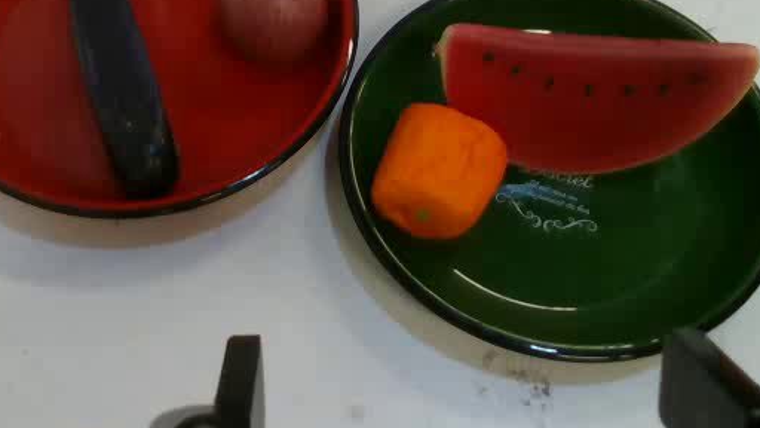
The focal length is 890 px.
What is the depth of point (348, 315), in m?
0.455
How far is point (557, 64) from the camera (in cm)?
43.6
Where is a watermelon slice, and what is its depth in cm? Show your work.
Pixel: (578, 103)
Endpoints: (445, 93), (726, 114)
Size in pixels = √((726 − 445)² + (114 − 93)²) = 282 px
Actual size ≈ 13.8 cm
Depth = focal length × actual size / size in pixels = 890 × 13.8 / 282 = 43.6 cm
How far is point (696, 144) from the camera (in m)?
0.490
